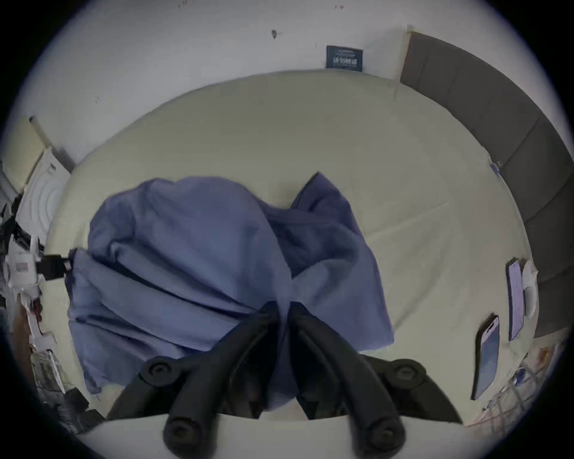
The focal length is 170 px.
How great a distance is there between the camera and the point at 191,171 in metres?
0.243

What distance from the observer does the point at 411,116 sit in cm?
28.2

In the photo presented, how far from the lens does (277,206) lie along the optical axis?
0.653 feet

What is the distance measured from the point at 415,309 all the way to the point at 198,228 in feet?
0.856

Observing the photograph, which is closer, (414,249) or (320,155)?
(414,249)

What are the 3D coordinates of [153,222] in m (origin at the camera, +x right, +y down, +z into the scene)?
(-0.185, -0.010, 0.188)

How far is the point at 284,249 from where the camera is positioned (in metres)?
0.166

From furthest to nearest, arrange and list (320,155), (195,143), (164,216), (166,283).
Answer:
(195,143) > (320,155) > (164,216) > (166,283)

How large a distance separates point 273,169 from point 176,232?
6.00 inches

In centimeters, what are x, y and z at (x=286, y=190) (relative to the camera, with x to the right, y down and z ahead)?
(-0.1, -4.9, 20.9)

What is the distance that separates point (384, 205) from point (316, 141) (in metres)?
0.146

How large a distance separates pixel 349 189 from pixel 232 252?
15.9 centimetres

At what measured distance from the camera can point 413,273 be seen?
15.2 cm

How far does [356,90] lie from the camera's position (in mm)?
351

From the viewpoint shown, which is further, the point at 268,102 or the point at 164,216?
the point at 268,102

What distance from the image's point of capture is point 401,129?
0.257 meters

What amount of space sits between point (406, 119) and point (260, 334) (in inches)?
18.52

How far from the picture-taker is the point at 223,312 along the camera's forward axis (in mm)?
151

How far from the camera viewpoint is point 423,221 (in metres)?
0.175

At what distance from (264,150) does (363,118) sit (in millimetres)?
218

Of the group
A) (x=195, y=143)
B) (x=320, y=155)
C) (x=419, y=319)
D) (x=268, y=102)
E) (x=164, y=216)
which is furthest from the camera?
(x=268, y=102)

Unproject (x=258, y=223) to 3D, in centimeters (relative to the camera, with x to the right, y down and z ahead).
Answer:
(-2.8, -0.6, 16.5)

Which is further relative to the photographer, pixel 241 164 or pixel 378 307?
pixel 241 164
